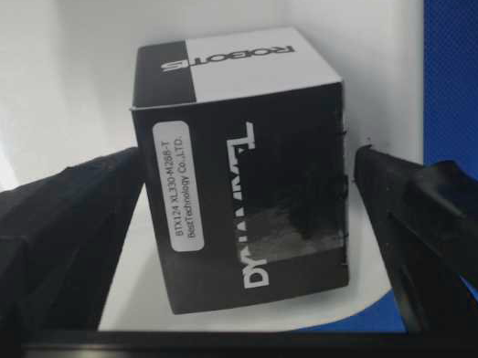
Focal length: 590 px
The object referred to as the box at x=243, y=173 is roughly 7.6 centimetres long.
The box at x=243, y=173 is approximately 4.5 centimetres in width.
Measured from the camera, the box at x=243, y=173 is 13.5 centimetres away.
